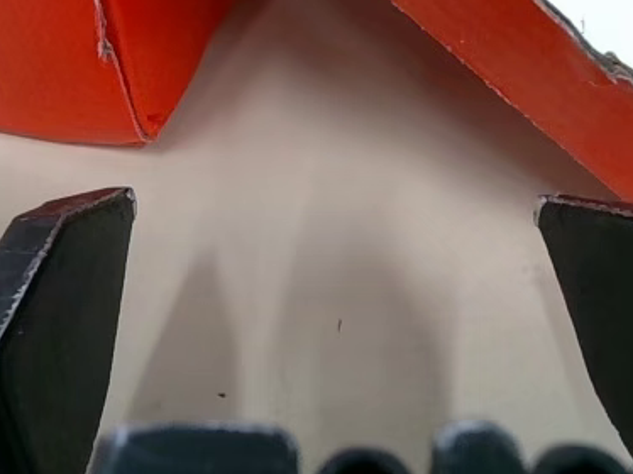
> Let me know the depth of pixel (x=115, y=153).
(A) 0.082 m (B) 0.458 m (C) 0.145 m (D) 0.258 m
C
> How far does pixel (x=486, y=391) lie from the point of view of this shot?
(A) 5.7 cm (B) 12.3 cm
B
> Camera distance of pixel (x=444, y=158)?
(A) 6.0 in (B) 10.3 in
A
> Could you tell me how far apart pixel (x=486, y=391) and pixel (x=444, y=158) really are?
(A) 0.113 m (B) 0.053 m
B
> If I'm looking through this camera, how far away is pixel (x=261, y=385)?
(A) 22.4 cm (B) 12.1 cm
B
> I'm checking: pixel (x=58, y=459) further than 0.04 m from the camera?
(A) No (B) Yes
B
